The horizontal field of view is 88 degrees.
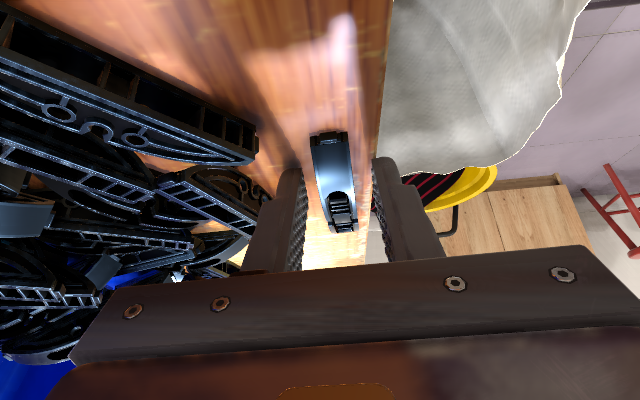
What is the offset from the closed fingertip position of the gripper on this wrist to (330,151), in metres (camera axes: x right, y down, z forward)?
(-0.005, -0.011, -0.026)

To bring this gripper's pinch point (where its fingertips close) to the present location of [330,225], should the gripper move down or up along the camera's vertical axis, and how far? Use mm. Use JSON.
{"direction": "down", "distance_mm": 23}

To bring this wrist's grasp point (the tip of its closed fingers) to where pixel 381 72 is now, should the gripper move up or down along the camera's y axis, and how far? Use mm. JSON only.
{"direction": "up", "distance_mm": 33}

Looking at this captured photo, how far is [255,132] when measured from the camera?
0.442ft

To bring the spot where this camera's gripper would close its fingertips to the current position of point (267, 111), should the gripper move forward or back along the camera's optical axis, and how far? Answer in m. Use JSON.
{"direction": "back", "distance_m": 0.040}

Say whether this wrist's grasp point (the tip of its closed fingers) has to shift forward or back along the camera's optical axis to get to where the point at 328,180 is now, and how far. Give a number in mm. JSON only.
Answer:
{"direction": "back", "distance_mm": 20}

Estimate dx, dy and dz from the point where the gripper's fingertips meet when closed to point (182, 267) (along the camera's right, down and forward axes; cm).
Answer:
(-10.9, 5.8, 7.7)

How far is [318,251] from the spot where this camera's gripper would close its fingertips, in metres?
0.14

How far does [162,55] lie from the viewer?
0.10 meters

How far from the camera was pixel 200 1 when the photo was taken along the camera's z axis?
85 millimetres

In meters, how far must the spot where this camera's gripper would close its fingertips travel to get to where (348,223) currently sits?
0.03

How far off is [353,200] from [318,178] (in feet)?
0.07

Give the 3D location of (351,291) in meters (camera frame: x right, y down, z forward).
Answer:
(0.007, 0.020, 0.071)

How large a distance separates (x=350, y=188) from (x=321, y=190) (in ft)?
0.04

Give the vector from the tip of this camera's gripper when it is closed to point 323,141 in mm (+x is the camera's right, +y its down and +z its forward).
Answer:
(-8, -14, -28)

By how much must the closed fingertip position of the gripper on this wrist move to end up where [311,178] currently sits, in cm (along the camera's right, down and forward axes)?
(-1.4, -0.2, 0.9)

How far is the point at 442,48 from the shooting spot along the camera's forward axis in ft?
1.39

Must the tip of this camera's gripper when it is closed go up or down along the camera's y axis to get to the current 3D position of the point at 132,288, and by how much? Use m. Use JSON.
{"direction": "down", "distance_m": 0.031}

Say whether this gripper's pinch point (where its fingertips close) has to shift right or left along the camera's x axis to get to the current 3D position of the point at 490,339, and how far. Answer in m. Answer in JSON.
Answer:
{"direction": "right", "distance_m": 0.020}

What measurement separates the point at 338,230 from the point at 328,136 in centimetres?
7.1
